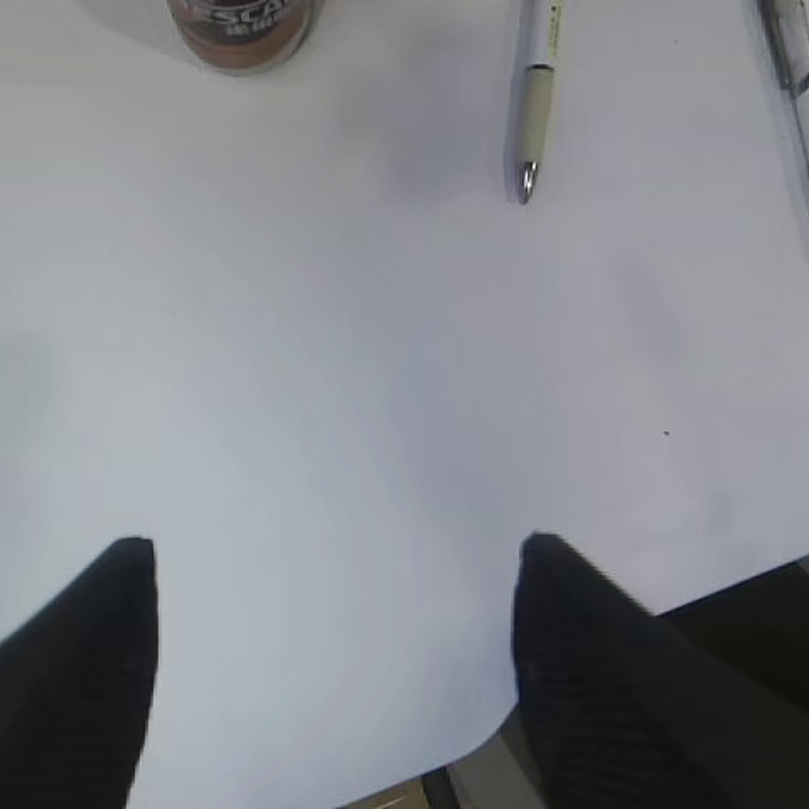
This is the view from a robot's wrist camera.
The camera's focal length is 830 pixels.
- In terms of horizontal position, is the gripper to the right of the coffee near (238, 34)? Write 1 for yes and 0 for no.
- 1
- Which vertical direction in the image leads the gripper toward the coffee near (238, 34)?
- up
